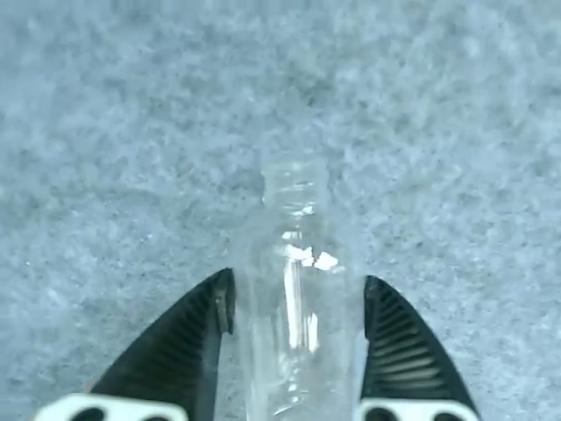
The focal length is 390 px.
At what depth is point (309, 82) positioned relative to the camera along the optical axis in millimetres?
118

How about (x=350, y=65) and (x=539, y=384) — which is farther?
(x=539, y=384)

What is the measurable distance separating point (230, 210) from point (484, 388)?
0.420 feet

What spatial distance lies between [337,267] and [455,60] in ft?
0.239

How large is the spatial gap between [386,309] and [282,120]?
0.208 feet

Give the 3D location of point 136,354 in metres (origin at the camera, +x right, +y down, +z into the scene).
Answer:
(-0.034, 0.031, 0.087)

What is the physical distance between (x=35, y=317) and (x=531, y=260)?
18.6 cm

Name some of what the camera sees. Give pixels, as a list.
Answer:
- clear bottle (295,263)

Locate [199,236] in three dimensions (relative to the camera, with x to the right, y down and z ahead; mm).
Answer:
(-32, 9, 139)

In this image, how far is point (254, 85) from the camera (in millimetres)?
119

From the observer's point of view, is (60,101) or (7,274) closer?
(60,101)

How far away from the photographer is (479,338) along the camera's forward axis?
154 millimetres

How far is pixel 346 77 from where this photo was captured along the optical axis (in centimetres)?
11.8

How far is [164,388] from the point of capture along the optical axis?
0.080 meters

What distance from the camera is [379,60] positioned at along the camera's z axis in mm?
116

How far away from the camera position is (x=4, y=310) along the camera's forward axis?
0.501 feet

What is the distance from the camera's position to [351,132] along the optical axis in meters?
0.124

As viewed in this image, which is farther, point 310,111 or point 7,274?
point 7,274
